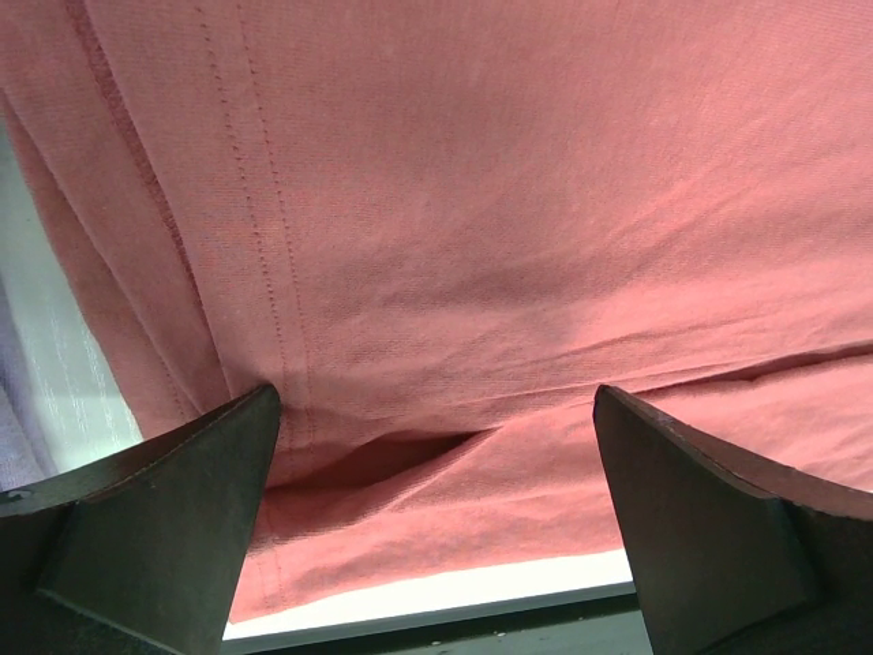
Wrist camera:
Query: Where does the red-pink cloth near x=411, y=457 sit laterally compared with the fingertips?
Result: 0.5 cm to the left
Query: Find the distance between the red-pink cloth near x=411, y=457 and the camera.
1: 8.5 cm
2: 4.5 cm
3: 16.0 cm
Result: 3
